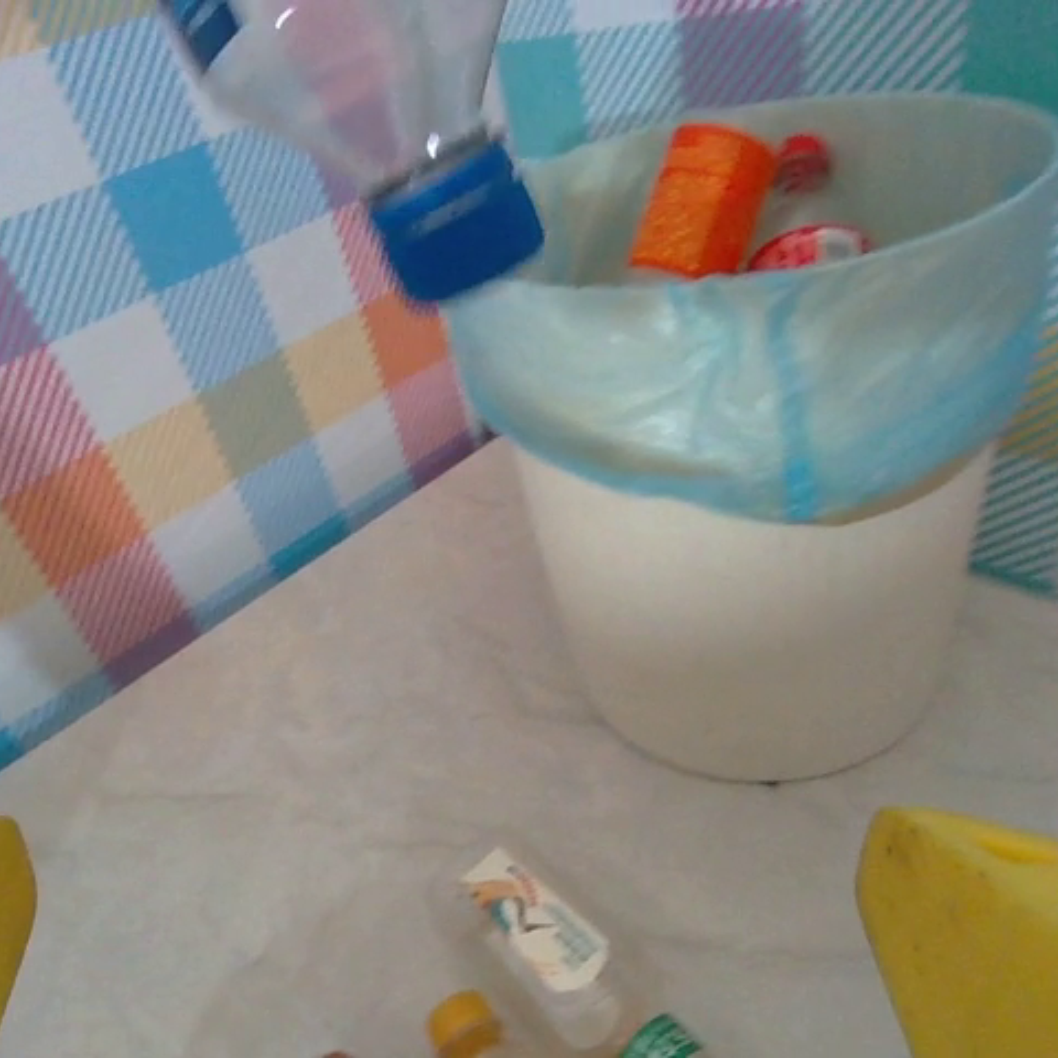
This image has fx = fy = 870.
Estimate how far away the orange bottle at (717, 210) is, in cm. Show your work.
Real size ≈ 5.4 cm
Endpoints: (655, 187), (754, 225)
Apparent size = √((754 − 655)² + (225 − 187)²) = 106 px
Distance from the camera = focal length × real size ÷ apparent size = 870 × 5.4 ÷ 106 = 44.3 cm
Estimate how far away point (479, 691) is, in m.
0.592
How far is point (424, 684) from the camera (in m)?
0.610
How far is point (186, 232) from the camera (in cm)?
66.7
